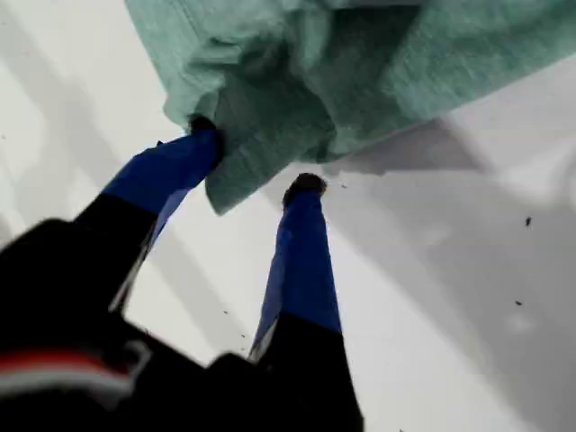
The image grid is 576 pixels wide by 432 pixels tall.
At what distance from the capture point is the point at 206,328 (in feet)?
0.811

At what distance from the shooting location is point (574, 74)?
0.105 metres

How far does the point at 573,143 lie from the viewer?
0.114 m

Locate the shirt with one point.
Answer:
(360, 72)

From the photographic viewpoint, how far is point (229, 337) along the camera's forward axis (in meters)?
0.238
